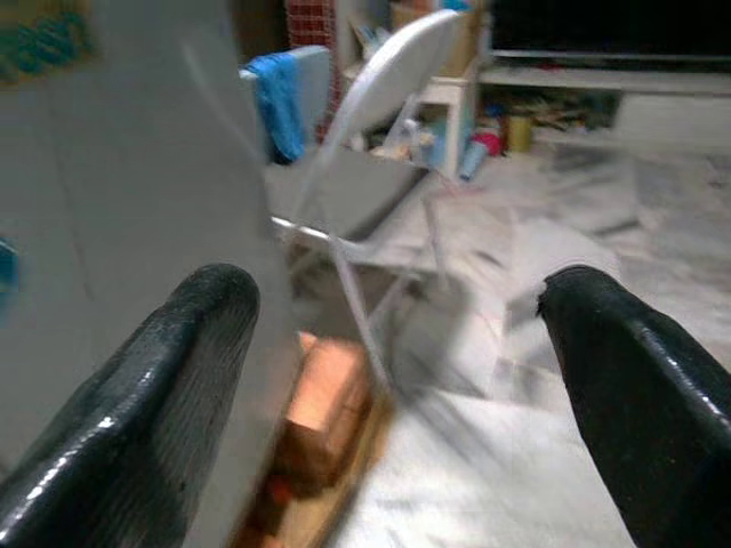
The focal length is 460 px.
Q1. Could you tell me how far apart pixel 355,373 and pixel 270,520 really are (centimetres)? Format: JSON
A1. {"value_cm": 30.0}

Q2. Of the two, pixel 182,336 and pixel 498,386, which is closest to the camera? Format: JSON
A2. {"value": "pixel 182,336"}

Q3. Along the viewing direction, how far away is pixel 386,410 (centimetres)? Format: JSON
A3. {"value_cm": 99.7}

